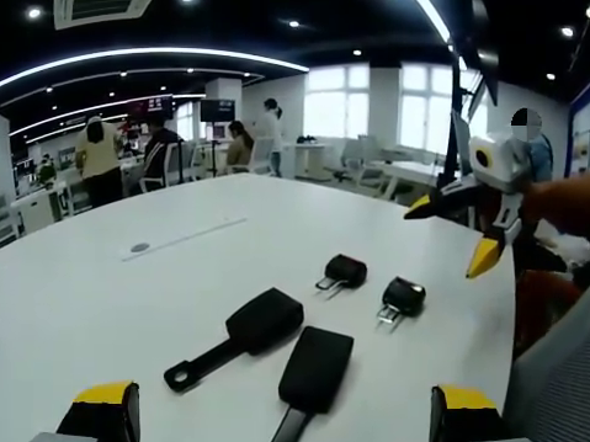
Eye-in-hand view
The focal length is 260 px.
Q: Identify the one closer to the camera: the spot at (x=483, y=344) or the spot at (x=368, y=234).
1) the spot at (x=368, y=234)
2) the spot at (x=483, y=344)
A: 2) the spot at (x=483, y=344)
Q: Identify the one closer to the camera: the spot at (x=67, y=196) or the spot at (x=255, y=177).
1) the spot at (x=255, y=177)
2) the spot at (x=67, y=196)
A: 1) the spot at (x=255, y=177)
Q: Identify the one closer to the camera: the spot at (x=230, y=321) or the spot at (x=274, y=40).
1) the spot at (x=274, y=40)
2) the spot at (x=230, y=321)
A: 2) the spot at (x=230, y=321)
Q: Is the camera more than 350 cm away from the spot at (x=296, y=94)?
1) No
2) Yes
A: 2) Yes
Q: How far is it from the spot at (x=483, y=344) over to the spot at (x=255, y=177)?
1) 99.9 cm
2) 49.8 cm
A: 1) 99.9 cm
